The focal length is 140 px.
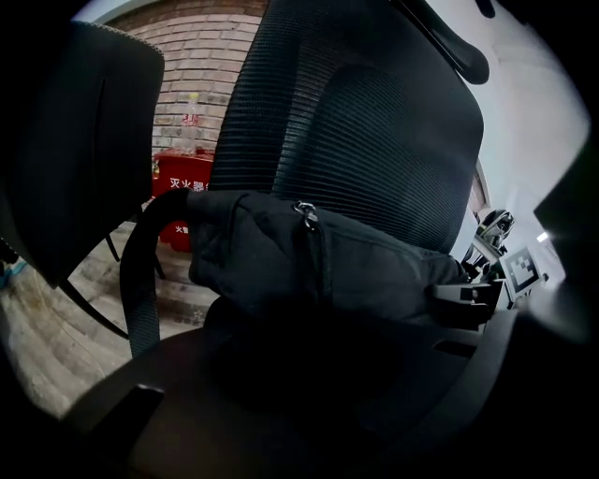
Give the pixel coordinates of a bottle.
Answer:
[193,116]

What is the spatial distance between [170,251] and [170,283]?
217 millimetres

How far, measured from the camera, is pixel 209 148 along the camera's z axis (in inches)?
22.06

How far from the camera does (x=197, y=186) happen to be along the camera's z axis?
0.495 metres

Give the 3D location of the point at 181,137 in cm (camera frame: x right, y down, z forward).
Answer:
(-58.4, -50.1, 49.1)

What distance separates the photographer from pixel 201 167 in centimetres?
45.5

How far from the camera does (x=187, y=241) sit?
648mm

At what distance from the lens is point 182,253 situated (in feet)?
2.216

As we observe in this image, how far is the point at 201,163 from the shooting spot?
0.445 metres

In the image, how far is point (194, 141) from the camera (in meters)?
0.524

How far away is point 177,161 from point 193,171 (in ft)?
0.264

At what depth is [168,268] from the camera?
583mm

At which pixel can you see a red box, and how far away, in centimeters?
(183, 182), 47.1 centimeters

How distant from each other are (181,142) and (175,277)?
2.236ft

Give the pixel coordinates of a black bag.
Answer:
[356,263]

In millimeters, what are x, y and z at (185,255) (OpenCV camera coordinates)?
(-633, 103, 669)
